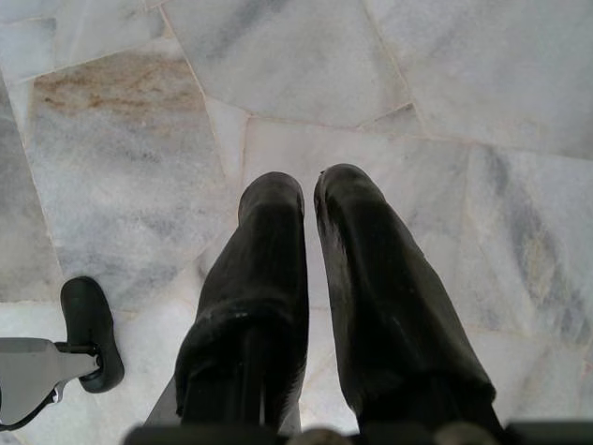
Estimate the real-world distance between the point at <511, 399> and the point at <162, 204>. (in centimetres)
69.7 cm
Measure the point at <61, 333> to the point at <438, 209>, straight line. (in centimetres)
68.3 cm
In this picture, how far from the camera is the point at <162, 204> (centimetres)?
64.4 cm
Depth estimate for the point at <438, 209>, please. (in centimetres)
65.7 cm
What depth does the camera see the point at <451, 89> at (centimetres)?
65.6 cm
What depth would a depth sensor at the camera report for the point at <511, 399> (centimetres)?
66.6 cm
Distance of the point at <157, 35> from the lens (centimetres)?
64.2 cm
